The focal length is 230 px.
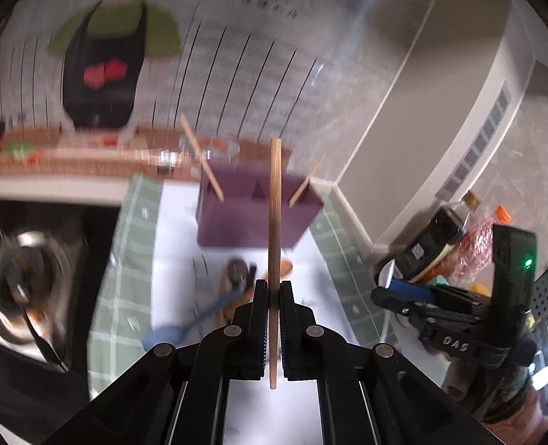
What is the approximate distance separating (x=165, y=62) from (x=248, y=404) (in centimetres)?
48.7

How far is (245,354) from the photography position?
0.069 metres

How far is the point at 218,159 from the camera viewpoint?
0.421m

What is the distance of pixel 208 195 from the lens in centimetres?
27.4

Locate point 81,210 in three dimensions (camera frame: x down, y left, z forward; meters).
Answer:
(-0.023, 0.332, 0.284)

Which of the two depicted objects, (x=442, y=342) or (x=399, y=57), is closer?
(x=442, y=342)

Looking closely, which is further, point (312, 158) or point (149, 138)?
point (312, 158)

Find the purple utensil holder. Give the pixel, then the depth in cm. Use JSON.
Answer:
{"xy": [256, 216], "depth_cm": 31.9}

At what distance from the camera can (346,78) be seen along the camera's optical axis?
0.348 metres

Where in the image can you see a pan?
(25, 290)

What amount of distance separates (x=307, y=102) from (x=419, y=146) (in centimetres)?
22.0

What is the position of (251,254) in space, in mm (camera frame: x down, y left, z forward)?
(53, 37, 368)

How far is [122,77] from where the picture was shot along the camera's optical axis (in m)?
0.248

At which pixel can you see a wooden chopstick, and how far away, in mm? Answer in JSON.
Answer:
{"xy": [275, 213], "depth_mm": 111}

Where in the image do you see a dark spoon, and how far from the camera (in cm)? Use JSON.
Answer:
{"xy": [238, 270], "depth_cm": 33.7}

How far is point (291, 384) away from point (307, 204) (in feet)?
0.920

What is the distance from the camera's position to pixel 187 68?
0.915 ft

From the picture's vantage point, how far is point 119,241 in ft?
0.885

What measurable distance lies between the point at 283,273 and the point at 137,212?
261mm

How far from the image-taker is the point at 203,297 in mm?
286
